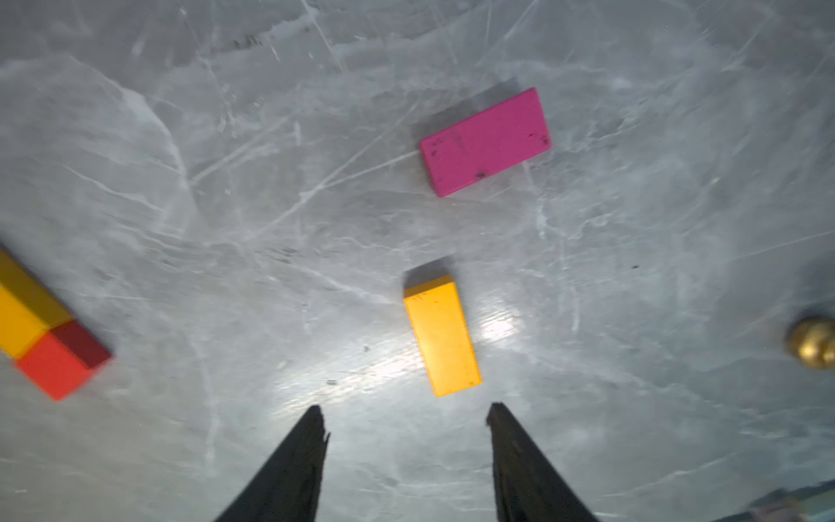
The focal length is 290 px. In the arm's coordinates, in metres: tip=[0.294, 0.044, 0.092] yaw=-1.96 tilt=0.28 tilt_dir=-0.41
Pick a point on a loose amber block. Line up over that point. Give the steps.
Loose amber block: at (442, 337)
Spot straight below the gripper: (410, 328)
Offset right in the image ≈ 0.018 m
Offset up in the image ≈ -0.005 m
Image right, in the arm's axes = (cos(yaw), sin(yaw)) = (cos(-1.96), sin(-1.96)) = (-0.379, -0.925)
Image up, in the arm's axes = (-sin(yaw), cos(yaw)) = (0.925, -0.379)
Move = offset right · image right + offset up · image up = 0.018 · (-0.379, -0.925) + (-0.005) · (0.925, -0.379) = (-0.011, -0.015) m
Goal = tip + move = (0.294, 0.044) + (-0.011, -0.015) = (0.283, 0.029) m
Length of the move = √((-0.011)² + (-0.015)²) = 0.019 m
Lined up before the move (within 0.02 m)? 0.019 < 0.02, so yes
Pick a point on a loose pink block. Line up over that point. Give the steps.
Loose pink block: at (486, 141)
Spot straight below the gripper: (410, 328)
Offset right in the image ≈ 0.037 m
Offset up in the image ≈ 0.092 m
Image right, in the arm's axes = (cos(yaw), sin(yaw)) = (cos(-1.96), sin(-1.96)) = (-0.379, -0.925)
Image up, in the arm's axes = (-sin(yaw), cos(yaw)) = (0.925, -0.379)
Move = offset right · image right + offset up · image up = 0.037 · (-0.379, -0.925) + 0.092 · (0.925, -0.379) = (0.071, -0.069) m
Goal = tip + move = (0.294, 0.044) + (0.071, -0.069) = (0.365, -0.025) m
Length of the move = √(0.071² + (-0.069)²) = 0.099 m
Lined up before the move (within 0.02 m)? 0.099 ≥ 0.02, so no
